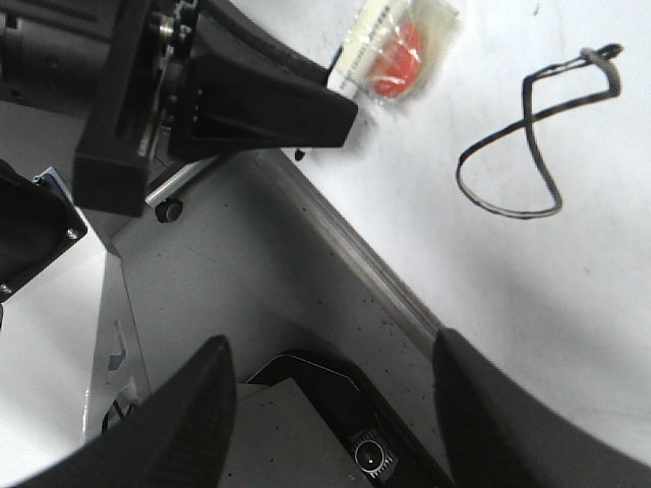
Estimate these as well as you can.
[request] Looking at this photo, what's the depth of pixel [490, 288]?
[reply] I'd estimate 20.9 centimeters.
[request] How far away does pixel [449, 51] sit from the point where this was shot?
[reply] It's roughly 19.5 centimeters from the lens.
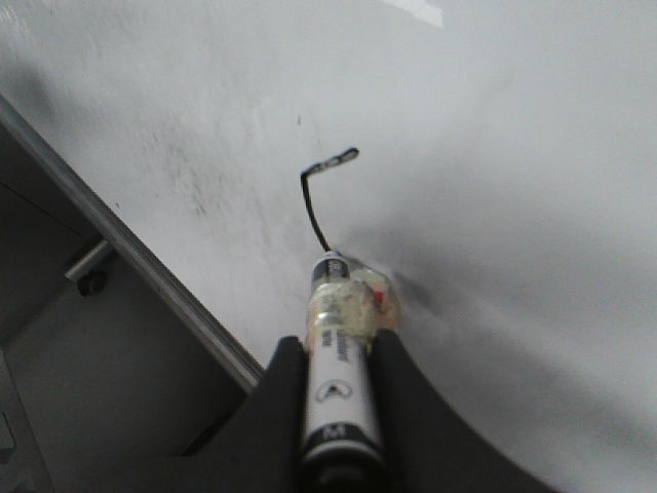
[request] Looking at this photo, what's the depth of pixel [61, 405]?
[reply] I'd estimate 126.3 centimeters.
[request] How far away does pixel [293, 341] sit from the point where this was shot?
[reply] It's roughly 10.8 centimeters from the lens.
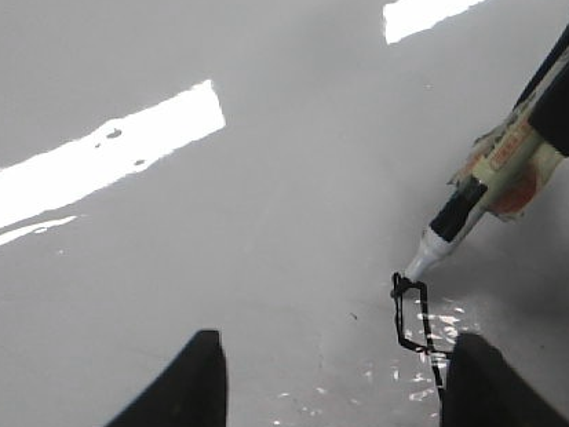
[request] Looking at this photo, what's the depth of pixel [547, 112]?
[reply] I'd estimate 24.1 centimeters.
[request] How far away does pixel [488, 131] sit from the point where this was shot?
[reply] It's roughly 35.2 centimeters from the lens.
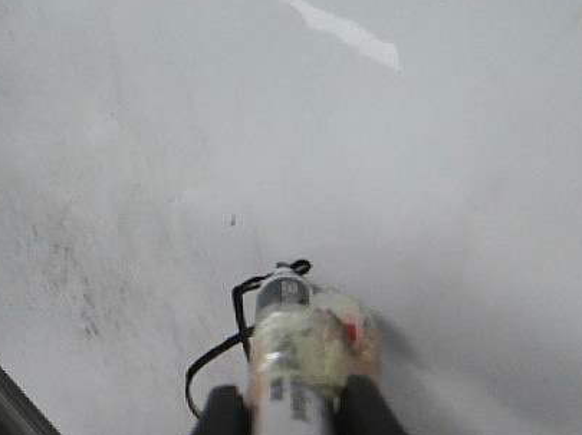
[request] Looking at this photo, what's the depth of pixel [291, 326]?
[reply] I'd estimate 12.8 centimeters.
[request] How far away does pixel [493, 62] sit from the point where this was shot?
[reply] It's roughly 16.6 centimeters from the lens.
